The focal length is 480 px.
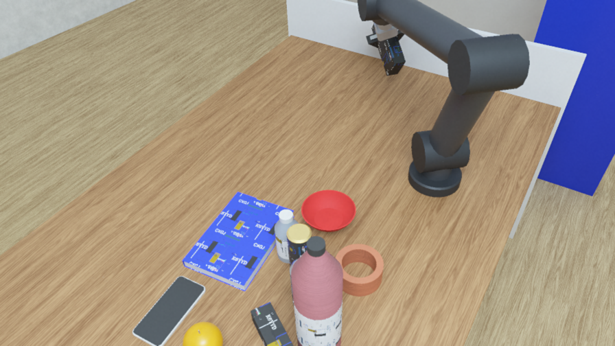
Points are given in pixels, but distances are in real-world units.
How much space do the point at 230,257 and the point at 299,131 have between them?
1.682 ft

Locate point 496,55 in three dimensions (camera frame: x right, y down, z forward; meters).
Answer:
(0.343, -0.212, 0.876)

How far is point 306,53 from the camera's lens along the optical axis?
1824 millimetres

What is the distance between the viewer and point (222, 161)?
1.385m

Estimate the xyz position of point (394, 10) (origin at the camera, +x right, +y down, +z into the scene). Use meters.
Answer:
(0.211, -0.394, 1.170)

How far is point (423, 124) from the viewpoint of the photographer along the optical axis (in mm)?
1479

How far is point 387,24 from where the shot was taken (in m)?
1.360

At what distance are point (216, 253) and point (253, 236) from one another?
9.5 cm

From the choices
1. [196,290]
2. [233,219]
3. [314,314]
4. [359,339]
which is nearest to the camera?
[314,314]

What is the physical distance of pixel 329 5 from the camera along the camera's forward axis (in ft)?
5.755

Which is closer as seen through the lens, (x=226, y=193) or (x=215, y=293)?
(x=215, y=293)

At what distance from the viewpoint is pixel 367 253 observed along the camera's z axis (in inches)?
42.47

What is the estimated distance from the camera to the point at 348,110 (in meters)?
1.547

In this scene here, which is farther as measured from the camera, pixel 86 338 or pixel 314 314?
pixel 86 338

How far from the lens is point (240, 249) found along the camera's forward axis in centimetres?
112.1

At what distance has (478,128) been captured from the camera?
145.5 cm

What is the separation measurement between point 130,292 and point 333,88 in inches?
36.57

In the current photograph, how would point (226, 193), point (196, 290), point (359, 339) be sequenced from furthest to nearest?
point (226, 193)
point (196, 290)
point (359, 339)

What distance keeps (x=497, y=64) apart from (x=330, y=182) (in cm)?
56.0

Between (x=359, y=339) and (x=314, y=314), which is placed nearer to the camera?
(x=314, y=314)

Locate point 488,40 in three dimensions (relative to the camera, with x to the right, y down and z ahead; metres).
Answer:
(0.334, -0.244, 0.892)

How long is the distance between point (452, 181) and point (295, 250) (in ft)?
1.585

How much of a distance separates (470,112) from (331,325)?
0.516 metres
